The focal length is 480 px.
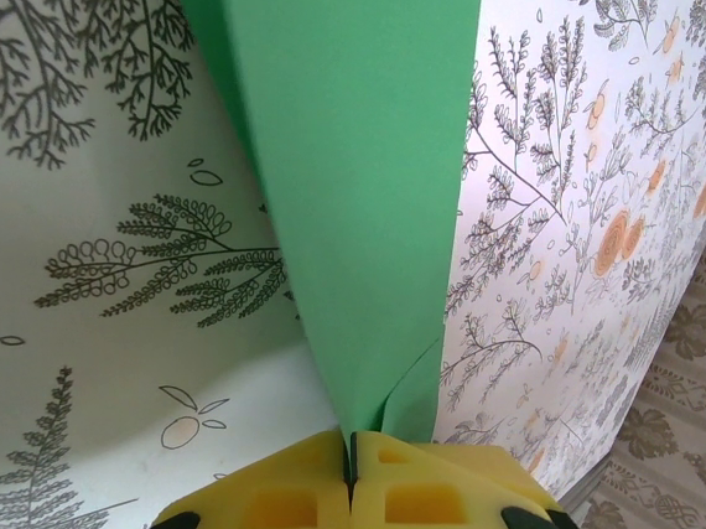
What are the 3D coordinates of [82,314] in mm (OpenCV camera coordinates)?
(-44, 8, 77)

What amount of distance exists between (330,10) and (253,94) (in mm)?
23

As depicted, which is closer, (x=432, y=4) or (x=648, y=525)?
(x=432, y=4)

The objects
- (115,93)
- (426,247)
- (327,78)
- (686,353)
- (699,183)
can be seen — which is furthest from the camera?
(686,353)

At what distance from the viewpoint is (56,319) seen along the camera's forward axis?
0.074 metres

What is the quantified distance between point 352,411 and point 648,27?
7.75 inches

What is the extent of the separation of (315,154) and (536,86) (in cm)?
9.5

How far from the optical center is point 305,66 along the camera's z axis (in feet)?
0.286

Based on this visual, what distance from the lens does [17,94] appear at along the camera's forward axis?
62mm

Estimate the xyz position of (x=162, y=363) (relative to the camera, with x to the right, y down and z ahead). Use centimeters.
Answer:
(-3.7, 1.9, 9.1)

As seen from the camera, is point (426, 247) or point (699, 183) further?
point (699, 183)

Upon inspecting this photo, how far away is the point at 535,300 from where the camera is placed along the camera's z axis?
22.2cm

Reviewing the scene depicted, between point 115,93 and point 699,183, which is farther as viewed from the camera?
point 699,183

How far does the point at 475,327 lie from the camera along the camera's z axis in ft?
0.608

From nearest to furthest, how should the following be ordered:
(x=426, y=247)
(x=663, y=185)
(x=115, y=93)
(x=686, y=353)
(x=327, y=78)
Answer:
(x=115, y=93) → (x=327, y=78) → (x=426, y=247) → (x=663, y=185) → (x=686, y=353)

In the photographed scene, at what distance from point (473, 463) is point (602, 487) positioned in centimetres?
63.1

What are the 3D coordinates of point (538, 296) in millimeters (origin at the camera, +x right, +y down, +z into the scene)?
(84, 15, 221)

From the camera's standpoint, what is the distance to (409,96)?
0.110m

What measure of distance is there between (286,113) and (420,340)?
0.079 metres

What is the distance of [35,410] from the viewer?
0.077m

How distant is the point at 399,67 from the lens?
10.5cm

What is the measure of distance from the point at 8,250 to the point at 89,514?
0.057 meters

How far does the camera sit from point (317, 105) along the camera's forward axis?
9.2 centimetres
